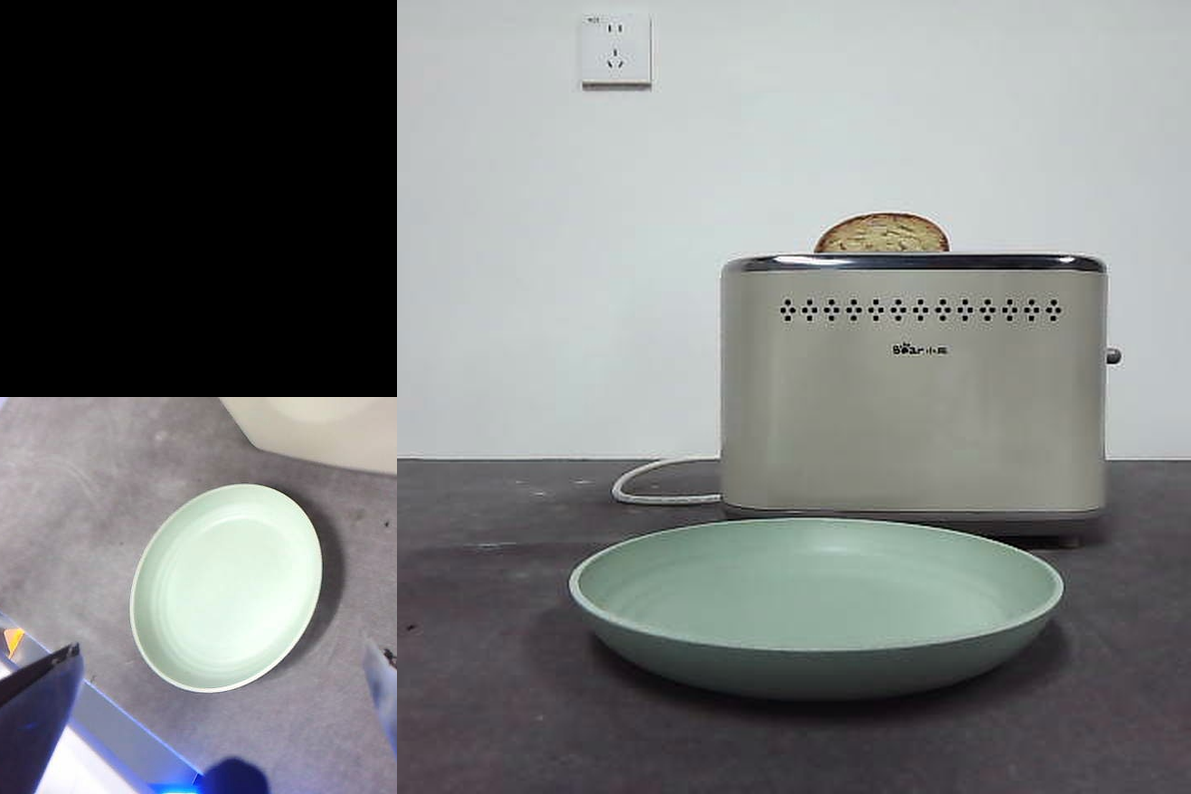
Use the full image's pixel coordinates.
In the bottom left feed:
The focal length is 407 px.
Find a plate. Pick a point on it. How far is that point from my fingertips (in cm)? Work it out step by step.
Where the fingertips would meet: at (226, 654), depth: about 13.4 cm
Plate: at (229, 587), depth: about 38.3 cm
Ahead = object depth - fingertip depth = 38.3 - 13.4 = 24.9 cm
Right of the fingertips: about 0.2 cm
Down from the fingertips: about -1.5 cm
Total distance = sqrt(ahead^2 + right^2 + down^2) = sqrt(24.9^2 + 0.2^2 + (-1.5)^2) = 24.9 cm
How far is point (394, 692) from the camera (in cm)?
11.3
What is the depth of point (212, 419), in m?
0.487
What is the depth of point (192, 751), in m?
0.357
